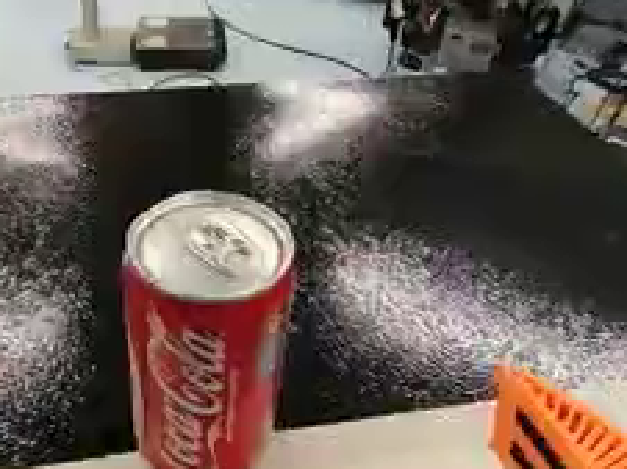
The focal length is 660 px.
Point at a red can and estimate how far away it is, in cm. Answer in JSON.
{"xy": [206, 253], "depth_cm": 21.2}
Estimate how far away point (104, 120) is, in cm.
48.9
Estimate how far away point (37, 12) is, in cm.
293.8
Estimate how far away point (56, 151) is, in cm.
45.6
